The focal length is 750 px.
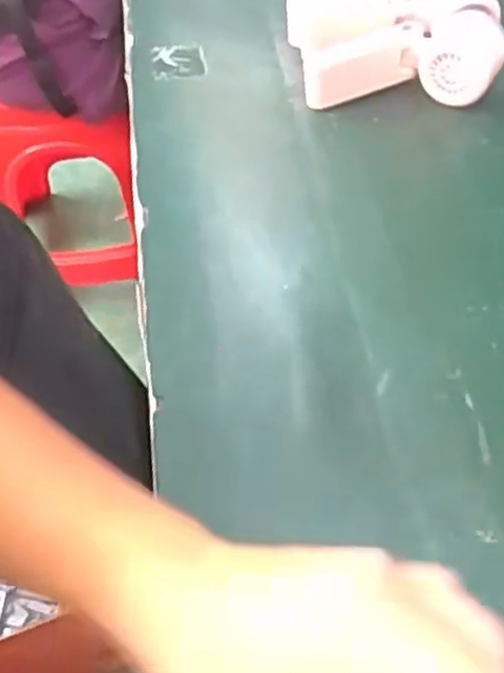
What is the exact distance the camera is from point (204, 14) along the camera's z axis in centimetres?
71.7

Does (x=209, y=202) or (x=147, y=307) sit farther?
(x=209, y=202)

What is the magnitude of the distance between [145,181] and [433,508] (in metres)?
0.33

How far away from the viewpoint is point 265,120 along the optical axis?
0.61 m

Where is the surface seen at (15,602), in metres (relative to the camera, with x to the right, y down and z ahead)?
(-0.318, 0.358, 1.016)

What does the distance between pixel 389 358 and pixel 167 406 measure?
135 mm

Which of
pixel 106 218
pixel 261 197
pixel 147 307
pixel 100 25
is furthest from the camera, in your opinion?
pixel 106 218

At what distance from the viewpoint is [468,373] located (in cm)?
43.8

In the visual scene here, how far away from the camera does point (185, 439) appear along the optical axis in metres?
0.42

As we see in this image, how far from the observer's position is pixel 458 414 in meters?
0.42

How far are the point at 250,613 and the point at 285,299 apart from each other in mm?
261

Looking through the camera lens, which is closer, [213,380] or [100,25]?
[213,380]

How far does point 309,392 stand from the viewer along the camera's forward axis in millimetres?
438

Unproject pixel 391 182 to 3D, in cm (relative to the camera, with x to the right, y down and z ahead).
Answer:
(10.3, -11.3, 54.6)

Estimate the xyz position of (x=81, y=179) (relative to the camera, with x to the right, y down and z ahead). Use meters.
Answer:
(-0.398, -0.367, 1.759)

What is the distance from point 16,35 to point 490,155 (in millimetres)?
759

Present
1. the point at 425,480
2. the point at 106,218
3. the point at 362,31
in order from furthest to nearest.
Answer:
the point at 106,218, the point at 362,31, the point at 425,480

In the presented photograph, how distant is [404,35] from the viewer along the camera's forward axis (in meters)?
0.60

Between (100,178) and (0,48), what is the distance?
2.276 ft

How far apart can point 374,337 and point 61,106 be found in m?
0.82

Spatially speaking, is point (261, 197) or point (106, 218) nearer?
point (261, 197)

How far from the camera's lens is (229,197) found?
1.785 ft

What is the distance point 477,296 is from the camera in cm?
47.3
